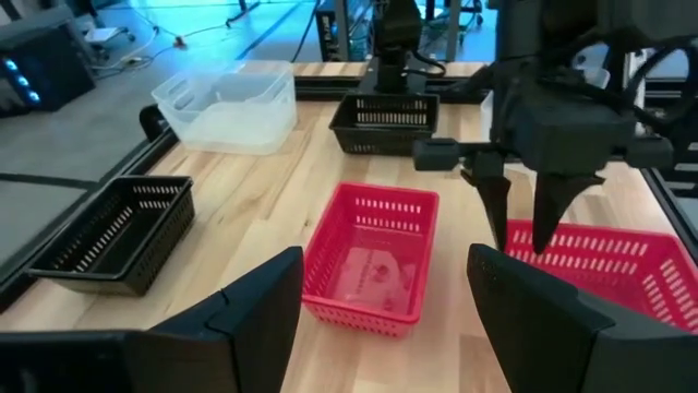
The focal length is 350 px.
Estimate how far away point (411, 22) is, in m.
0.563
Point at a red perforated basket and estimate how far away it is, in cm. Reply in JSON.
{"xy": [369, 247], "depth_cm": 40.8}
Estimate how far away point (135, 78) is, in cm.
323.2
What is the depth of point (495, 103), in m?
0.278
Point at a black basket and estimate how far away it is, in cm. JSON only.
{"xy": [105, 255], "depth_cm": 43.5}
